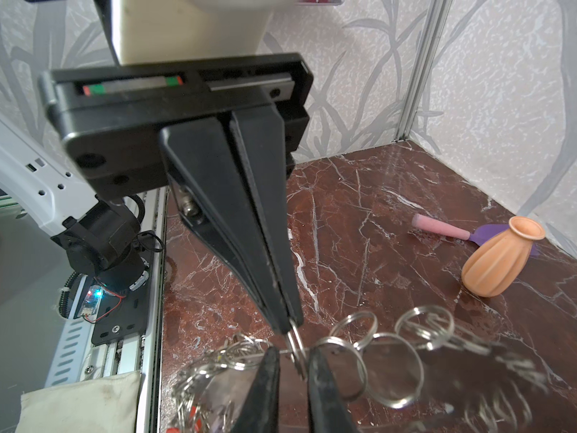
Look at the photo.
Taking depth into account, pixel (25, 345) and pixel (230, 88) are 48.7 cm apart.
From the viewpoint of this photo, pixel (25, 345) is 35.0 cm away.
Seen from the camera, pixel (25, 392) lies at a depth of 30.8 cm.
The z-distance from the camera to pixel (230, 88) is 9.8 cm.
